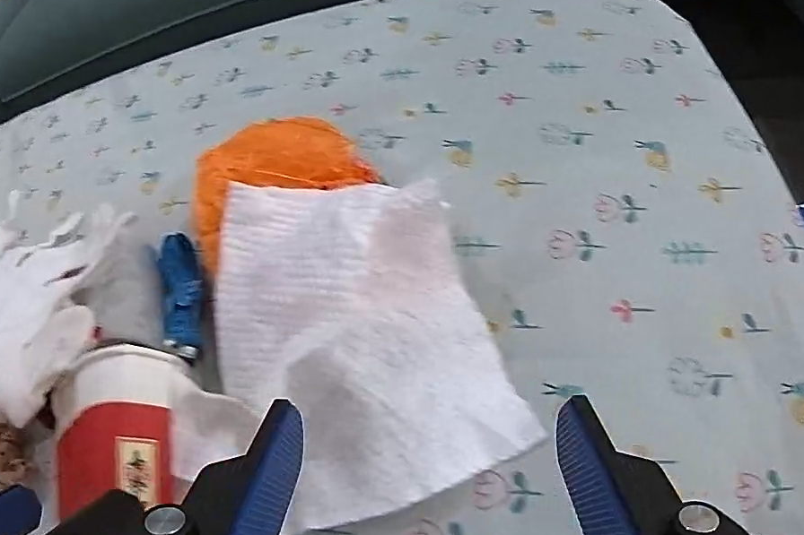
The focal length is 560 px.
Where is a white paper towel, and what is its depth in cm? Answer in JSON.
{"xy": [346, 313], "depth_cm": 18.9}
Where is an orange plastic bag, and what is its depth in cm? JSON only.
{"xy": [297, 151], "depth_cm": 26.1}
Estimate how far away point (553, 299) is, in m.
0.224
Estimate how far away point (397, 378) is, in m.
0.194
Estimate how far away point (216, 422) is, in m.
0.184
